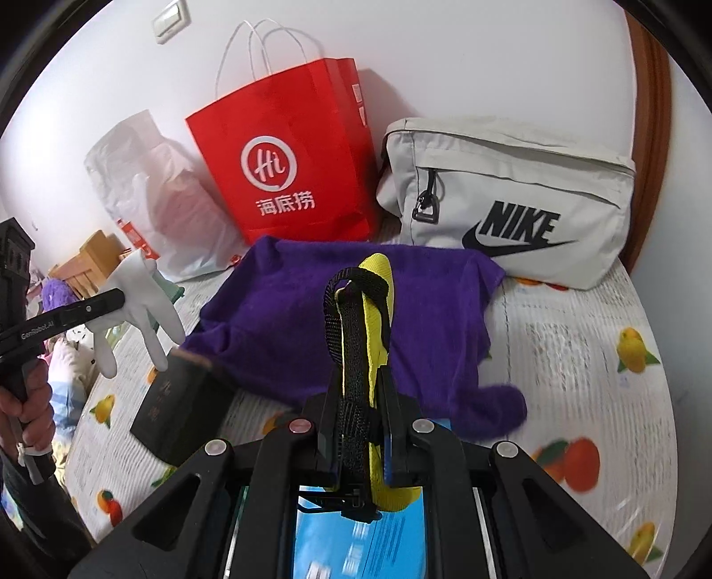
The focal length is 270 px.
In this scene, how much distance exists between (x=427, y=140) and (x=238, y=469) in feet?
1.069

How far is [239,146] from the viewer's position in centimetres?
30.2

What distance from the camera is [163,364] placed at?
203 millimetres

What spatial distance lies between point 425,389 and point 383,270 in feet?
0.495

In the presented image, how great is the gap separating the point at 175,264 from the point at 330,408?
17.97 inches

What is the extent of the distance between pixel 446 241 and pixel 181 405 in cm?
34.3

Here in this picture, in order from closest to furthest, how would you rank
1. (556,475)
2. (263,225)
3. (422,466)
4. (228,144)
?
(422,466) < (556,475) < (228,144) < (263,225)

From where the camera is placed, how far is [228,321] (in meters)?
0.342

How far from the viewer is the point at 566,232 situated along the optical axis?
23.8 centimetres

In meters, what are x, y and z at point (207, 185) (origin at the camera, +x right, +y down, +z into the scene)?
(-0.307, -0.234, 0.445)

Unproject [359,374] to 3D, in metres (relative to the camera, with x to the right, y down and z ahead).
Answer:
(-0.001, 0.027, 0.103)

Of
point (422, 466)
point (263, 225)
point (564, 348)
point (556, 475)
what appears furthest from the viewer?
point (263, 225)

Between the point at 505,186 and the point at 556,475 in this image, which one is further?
the point at 505,186

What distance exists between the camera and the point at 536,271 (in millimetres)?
282

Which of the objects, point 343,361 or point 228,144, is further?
point 228,144

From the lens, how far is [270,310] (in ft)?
1.156

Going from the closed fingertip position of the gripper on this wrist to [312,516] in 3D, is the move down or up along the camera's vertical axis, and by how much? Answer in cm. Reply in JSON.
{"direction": "down", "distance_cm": 10.4}

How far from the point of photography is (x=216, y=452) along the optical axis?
0.201 ft

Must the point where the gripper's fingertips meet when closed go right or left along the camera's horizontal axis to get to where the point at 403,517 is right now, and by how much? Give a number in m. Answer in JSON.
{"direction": "right", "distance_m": 0.024}

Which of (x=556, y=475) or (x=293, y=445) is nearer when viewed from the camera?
(x=293, y=445)

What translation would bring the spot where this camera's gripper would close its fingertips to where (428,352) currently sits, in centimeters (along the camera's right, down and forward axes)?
(6.5, 1.2, 13.5)

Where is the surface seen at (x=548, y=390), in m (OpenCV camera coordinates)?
(0.180, 0.084, 0.209)

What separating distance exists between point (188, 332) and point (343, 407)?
14.90 inches

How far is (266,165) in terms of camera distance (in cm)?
32.1

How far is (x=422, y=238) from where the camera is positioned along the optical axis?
0.329 meters

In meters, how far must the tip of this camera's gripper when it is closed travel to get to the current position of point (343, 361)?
0.027

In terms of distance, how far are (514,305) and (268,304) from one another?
0.316 meters
